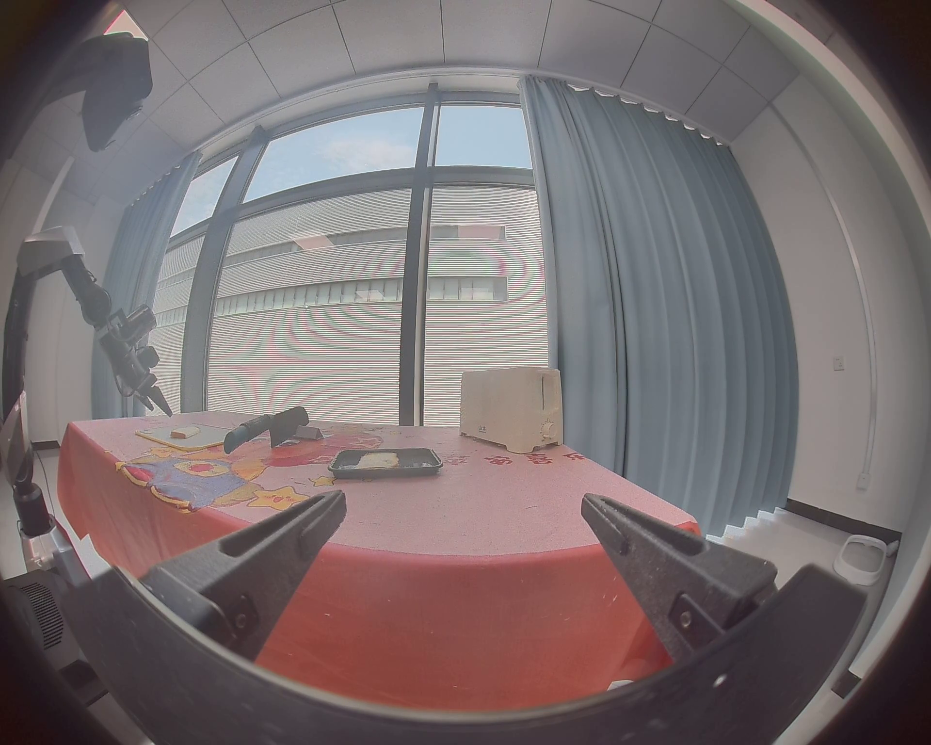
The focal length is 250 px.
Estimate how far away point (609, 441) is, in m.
0.810
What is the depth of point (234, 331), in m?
1.180
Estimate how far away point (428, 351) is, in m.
1.096
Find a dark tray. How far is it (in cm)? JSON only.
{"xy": [425, 456], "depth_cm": 40.2}
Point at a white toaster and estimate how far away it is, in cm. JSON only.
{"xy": [512, 407], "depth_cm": 47.2}
